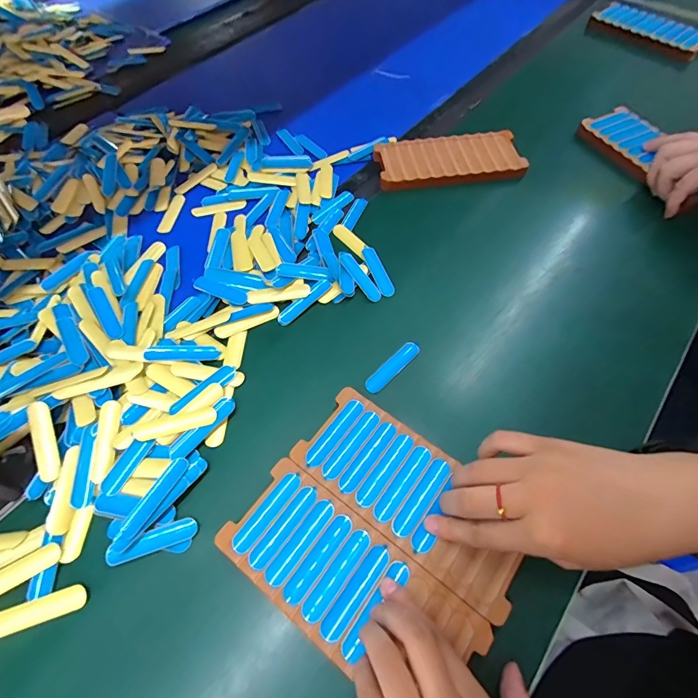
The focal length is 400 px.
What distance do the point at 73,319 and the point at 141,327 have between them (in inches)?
2.34

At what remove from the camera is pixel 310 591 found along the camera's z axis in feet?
0.84

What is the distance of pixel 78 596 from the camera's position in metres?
0.27

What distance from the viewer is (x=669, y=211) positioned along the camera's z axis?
442mm

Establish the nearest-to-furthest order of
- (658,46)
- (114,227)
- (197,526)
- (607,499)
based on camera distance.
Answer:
1. (607,499)
2. (197,526)
3. (114,227)
4. (658,46)

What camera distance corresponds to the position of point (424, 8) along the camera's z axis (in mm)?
688

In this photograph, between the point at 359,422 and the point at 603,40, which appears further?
the point at 603,40

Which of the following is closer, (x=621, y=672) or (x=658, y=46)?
(x=621, y=672)

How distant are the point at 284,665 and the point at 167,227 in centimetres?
42.7

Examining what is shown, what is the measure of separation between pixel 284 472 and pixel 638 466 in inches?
8.85

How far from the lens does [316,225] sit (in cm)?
44.6

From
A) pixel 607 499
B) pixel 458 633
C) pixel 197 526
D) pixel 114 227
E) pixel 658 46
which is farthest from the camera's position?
pixel 658 46

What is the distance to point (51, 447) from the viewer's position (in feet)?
1.03

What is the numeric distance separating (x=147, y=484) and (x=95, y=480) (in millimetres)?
39

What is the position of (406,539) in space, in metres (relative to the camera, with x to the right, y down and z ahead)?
(0.039, 0.130, 0.271)

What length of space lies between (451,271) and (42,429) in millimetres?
415

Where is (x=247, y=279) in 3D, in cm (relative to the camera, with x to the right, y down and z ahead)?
(-10.1, -6.9, 39.6)

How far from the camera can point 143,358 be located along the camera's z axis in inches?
13.65

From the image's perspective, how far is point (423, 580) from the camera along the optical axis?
0.26 meters

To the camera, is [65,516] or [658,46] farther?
[658,46]

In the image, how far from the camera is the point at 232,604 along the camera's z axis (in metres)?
0.27

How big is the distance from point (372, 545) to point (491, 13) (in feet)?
2.65

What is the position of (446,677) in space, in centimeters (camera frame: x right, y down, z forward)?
(4.9, 16.5, 19.9)
